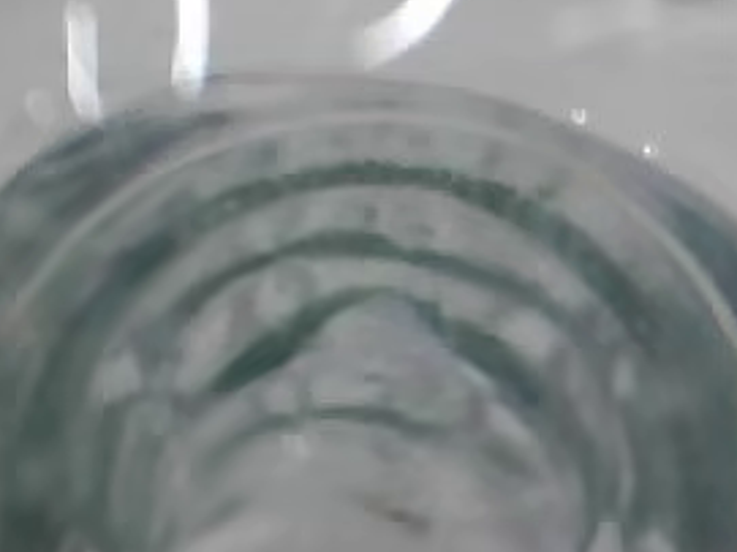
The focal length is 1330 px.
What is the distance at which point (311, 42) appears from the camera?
0.40m

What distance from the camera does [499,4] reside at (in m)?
0.42

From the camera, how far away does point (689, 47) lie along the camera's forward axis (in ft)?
1.33

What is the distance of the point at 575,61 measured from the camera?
401 millimetres

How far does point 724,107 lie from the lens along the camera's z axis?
0.38 m

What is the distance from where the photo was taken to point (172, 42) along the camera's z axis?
40.0 centimetres

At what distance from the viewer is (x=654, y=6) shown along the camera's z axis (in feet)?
1.38

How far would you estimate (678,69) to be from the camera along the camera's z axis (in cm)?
39.7

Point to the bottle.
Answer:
[392,197]
